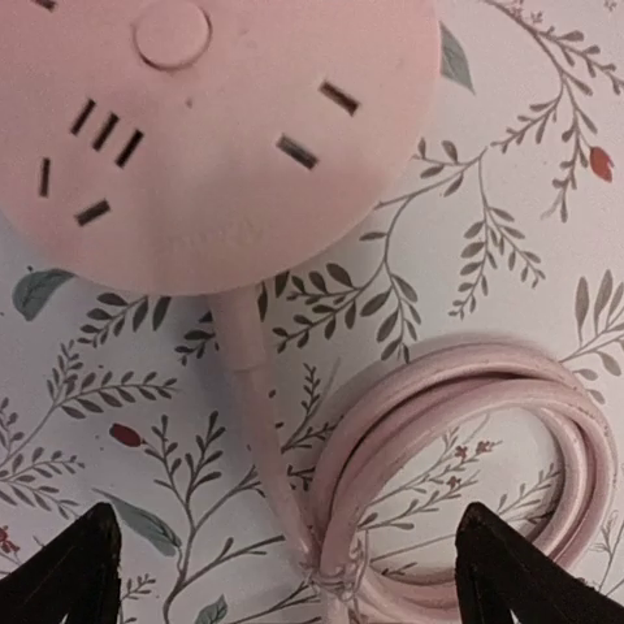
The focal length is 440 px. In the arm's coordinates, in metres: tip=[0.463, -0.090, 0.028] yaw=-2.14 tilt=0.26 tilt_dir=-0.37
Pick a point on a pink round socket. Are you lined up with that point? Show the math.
Pink round socket: at (191, 163)
Where the gripper would land: (293, 482)
Offset right in the image ~ -0.017 m
Offset up in the image ~ 0.079 m
Image right, in the arm's axes = (cos(yaw), sin(yaw)) = (cos(-2.14), sin(-2.14)) = (-0.539, -0.842)
Image up, in the arm's axes = (-sin(yaw), cos(yaw)) = (0.842, -0.539)
Move = offset right * image right + offset up * image up = -0.017 * (-0.539, -0.842) + 0.079 * (0.842, -0.539) = (0.076, -0.028) m
Goal = tip + move = (0.463, -0.090) + (0.076, -0.028) = (0.539, -0.118) m
Length of the move = sqrt(0.076**2 + (-0.028)**2) = 0.081 m
Lined up (within 0.02 m)? 0.081 >= 0.02, so no
